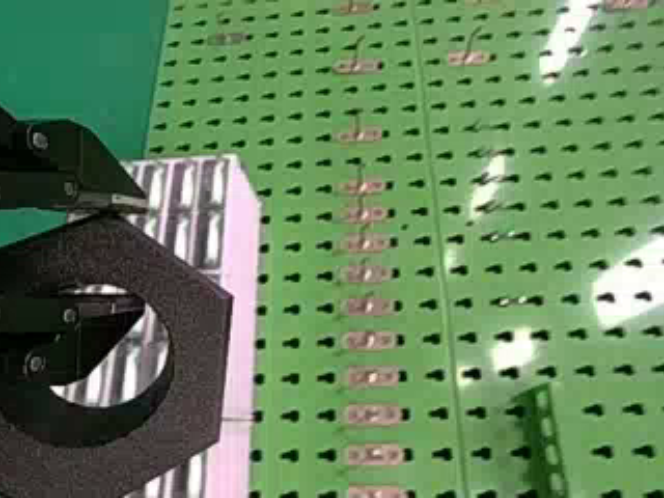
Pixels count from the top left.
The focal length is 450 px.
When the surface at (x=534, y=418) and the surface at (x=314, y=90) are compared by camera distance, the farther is the surface at (x=314, y=90).
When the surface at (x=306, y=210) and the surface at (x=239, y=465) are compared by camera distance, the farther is the surface at (x=306, y=210).
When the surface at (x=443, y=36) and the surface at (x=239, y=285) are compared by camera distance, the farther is the surface at (x=443, y=36).
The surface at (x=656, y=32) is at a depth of seven hundred ninety-seven millimetres.
